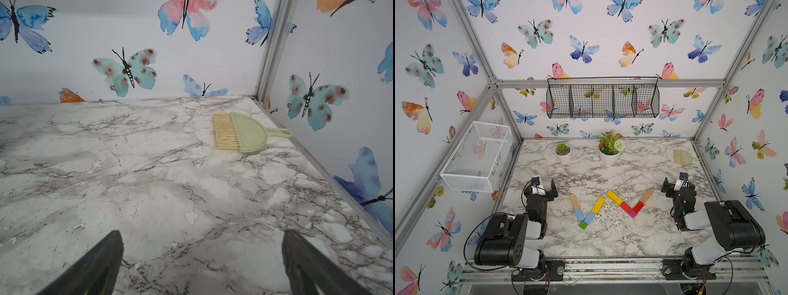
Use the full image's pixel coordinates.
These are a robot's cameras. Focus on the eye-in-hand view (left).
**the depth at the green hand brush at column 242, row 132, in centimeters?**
31.8

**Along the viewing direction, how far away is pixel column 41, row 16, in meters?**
0.326

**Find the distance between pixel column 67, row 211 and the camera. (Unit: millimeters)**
199

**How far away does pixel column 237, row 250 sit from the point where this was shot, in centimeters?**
17.5

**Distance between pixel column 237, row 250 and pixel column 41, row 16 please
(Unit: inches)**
20.2

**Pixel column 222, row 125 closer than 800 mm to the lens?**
Yes.

